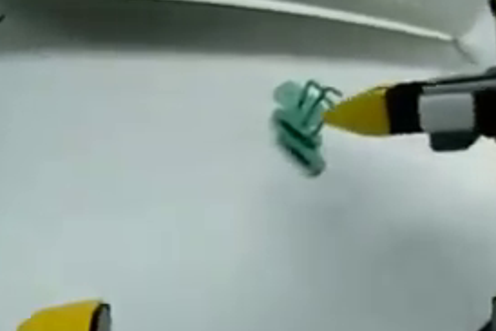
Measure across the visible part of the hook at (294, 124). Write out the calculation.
True size: about 4.2 cm
Edges: (271, 119), (321, 130)
Size in the image = sqrt((321 - 271)^2 + (130 - 119)^2) = 51 px
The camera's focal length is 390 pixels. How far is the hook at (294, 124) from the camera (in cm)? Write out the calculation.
Distance = focal length * true size / size in the image = 390 * 4.2 / 51 = 32.1 cm
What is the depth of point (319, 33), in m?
0.427
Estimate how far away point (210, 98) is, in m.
0.286
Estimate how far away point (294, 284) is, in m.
0.215
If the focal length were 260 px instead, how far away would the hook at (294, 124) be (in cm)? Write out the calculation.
Distance = focal length * true size / size in the image = 260 * 4.2 / 51 = 21.4 cm
